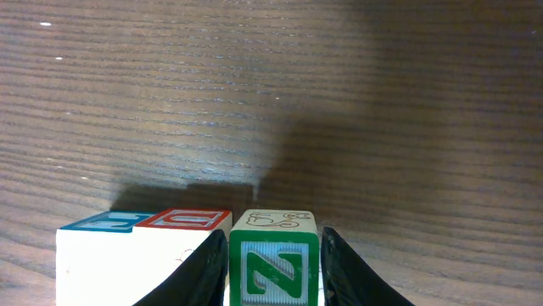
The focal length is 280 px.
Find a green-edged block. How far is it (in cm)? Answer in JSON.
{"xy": [274, 239], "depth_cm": 8.2}
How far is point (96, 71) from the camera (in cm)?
12.9
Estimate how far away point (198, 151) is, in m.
0.124
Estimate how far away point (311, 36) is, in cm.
11.9
